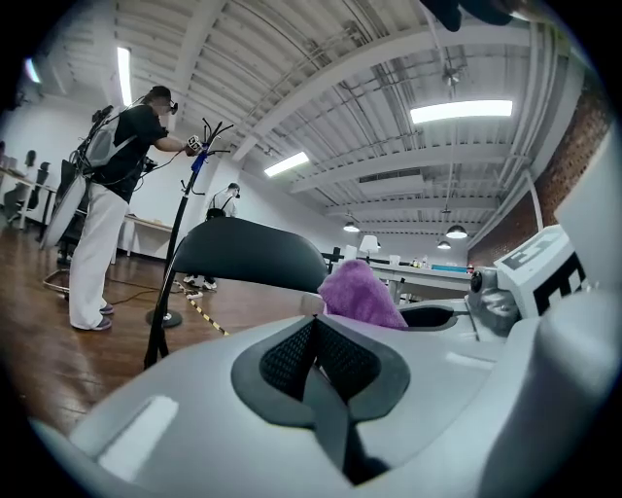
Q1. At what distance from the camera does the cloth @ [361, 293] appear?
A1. Around 0.12m.

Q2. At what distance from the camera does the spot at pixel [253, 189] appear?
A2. Around 3.47m.

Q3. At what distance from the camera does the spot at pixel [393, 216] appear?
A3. Around 4.57m.

